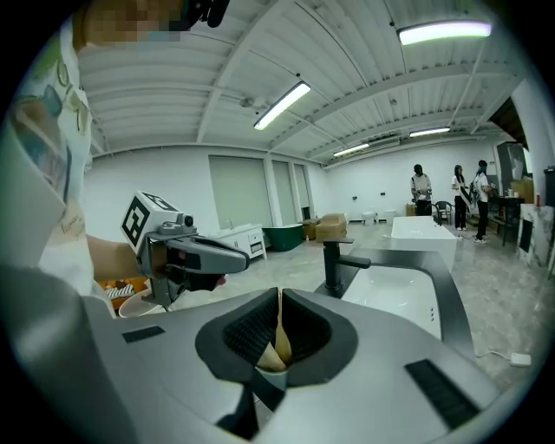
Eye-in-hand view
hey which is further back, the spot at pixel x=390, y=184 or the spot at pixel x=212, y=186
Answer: I'd go with the spot at pixel x=390, y=184.
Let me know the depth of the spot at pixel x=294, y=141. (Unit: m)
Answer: 3.54 m from the camera.
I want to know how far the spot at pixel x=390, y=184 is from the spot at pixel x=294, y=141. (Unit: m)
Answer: About 3.74 m, straight-line.
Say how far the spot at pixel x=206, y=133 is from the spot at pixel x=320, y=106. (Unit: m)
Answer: 2.54 m or so.
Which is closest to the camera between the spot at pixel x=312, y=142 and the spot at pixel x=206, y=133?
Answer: The spot at pixel x=206, y=133, by the look of it.
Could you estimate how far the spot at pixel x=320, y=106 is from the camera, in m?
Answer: 2.11 m from the camera.
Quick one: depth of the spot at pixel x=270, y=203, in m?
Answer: Depth: 3.95 m.
